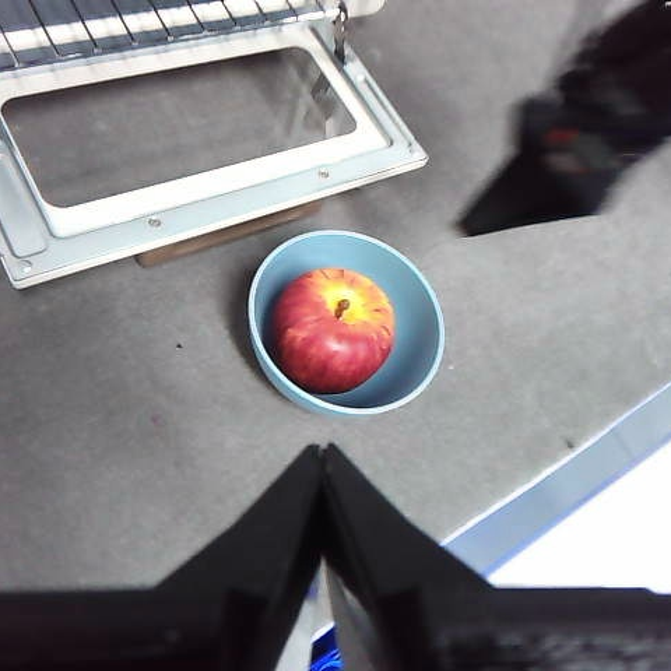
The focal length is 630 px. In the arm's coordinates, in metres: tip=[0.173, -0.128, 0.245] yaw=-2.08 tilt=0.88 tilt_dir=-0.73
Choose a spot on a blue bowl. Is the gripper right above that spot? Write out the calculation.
Blue bowl: pixel (408, 371)
Going straight down, the gripper lands at: (207, 596)
Error right in the image ≈ 0.106 m
Error up in the image ≈ 0.122 m
Image right, in the arm's axes = (cos(yaw), sin(yaw)) = (cos(-2.08), sin(-2.08)) = (-0.487, -0.873)
Image up, in the arm's axes = (-sin(yaw), cos(yaw)) = (0.873, -0.487)
Move = error right × image right + error up × image up = 0.106 × (-0.487, -0.873) + 0.122 × (0.873, -0.487) = (0.055, -0.152) m
Goal = tip + move = (0.173, -0.128) + (0.055, -0.152) = (0.228, -0.280) m
Length of the move = √(0.055² + (-0.152)²) = 0.162 m
Lined up (within 0.02 m)? 0.162 ≥ 0.02, so no
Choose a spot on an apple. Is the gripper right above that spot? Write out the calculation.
Apple: pixel (333, 315)
Going straight down, the gripper lands at: (207, 596)
Error right in the image ≈ 0.052 m
Error up in the image ≈ 0.140 m
Image right, in the arm's axes = (cos(yaw), sin(yaw)) = (cos(-2.08), sin(-2.08)) = (-0.487, -0.873)
Image up, in the arm's axes = (-sin(yaw), cos(yaw)) = (0.873, -0.487)
Move = error right × image right + error up × image up = 0.052 × (-0.487, -0.873) + 0.140 × (0.873, -0.487) = (0.097, -0.114) m
Goal = tip + move = (0.173, -0.128) + (0.097, -0.114) = (0.270, -0.242) m
Length of the move = √(0.097² + (-0.114)²) = 0.150 m
Lined up (within 0.02 m)? 0.150 ≥ 0.02, so no
